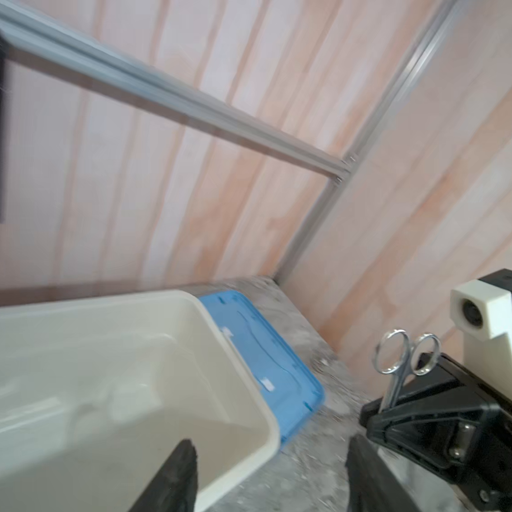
If the camera had to face away from the metal scissors, which way would it rotate, right or left?
A: right
B: left
B: left
Which way, right or left, is the wrong direction to pan the camera to centre the metal scissors?
A: right
B: left
B: left
